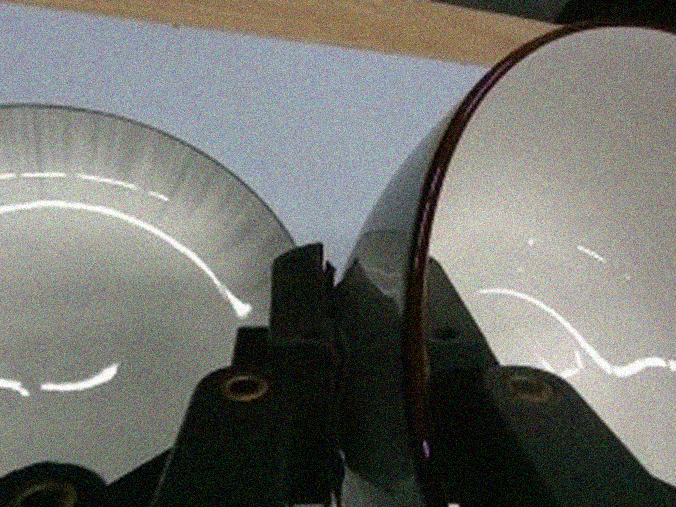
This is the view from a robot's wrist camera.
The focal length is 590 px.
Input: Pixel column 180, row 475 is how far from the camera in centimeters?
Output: 5.6 cm
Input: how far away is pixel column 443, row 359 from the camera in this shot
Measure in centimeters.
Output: 7.9 cm
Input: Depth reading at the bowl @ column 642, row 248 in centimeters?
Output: 17.6 cm
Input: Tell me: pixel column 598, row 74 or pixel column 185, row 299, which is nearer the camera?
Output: pixel column 598, row 74
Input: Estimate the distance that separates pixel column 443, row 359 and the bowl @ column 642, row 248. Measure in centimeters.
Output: 12.2 cm
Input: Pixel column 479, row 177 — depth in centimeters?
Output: 15.5 cm
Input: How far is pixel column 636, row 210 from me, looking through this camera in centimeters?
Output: 17.3 cm
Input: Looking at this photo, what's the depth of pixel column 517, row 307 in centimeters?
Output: 17.3 cm
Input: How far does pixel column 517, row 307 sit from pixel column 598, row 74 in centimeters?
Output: 6.8 cm
